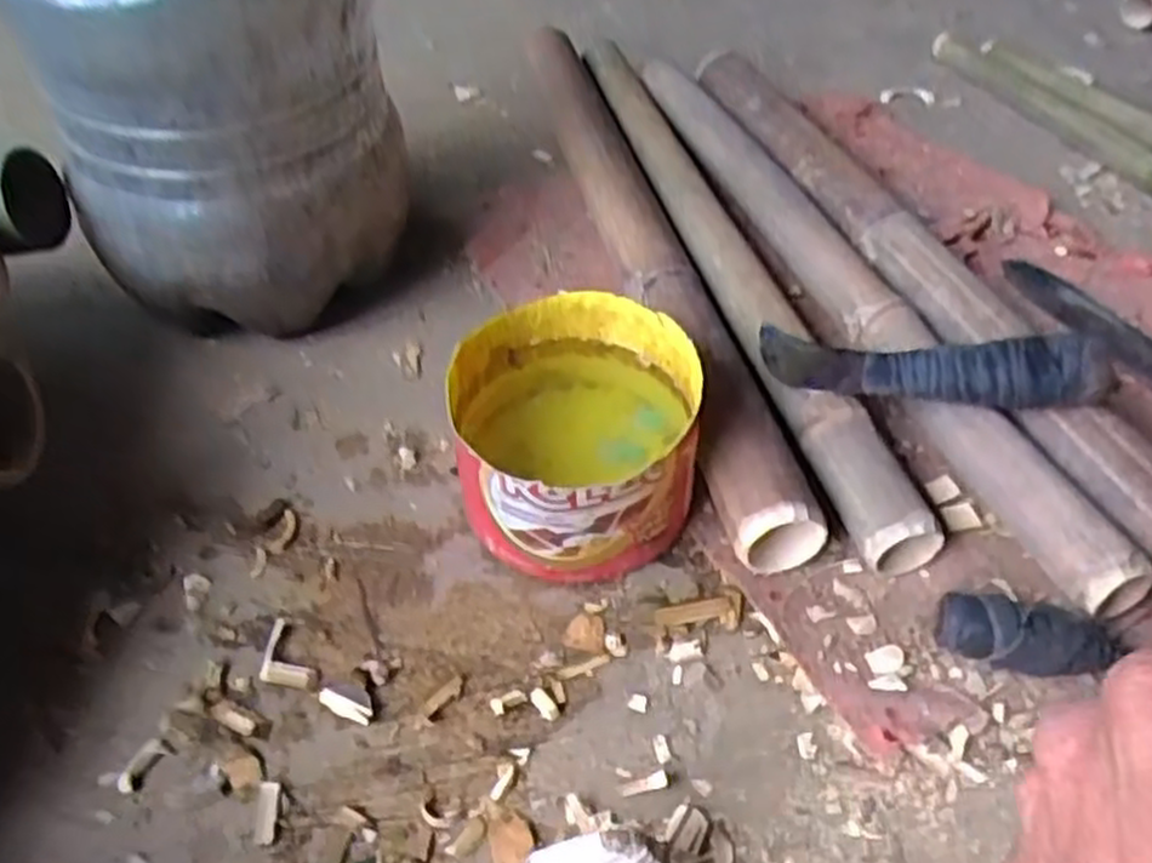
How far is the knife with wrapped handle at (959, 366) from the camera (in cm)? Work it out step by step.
Edges: (764, 364), (1113, 373)
Physical span ≈ 22.3 cm
Apparent span = √((1113 − 764)² + (373 − 364)²) = 349 px
Focal length ≈ 970 px
Distance = focal length × physical span / apparent span = 970 × 22.3 / 349 = 62.0 cm
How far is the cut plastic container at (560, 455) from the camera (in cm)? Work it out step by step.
Edges: (574, 291), (574, 582)
Physical span ≈ 18.0 cm
Apparent span = 582 − 291 = 291 px
Distance = focal length × physical span / apparent span = 970 × 18.0 / 291 = 60.0 cm
